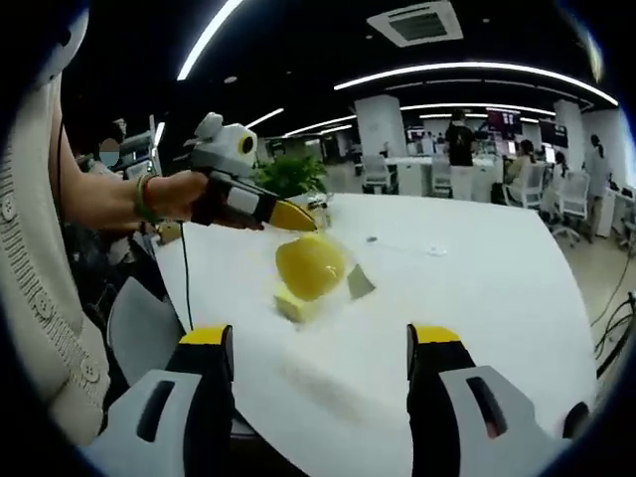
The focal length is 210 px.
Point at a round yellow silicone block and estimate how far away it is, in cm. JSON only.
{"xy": [310, 262], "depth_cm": 22.0}
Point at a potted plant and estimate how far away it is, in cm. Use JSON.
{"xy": [288, 178], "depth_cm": 87.5}
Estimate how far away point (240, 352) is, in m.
0.334
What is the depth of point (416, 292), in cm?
40.7
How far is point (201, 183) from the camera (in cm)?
20.8
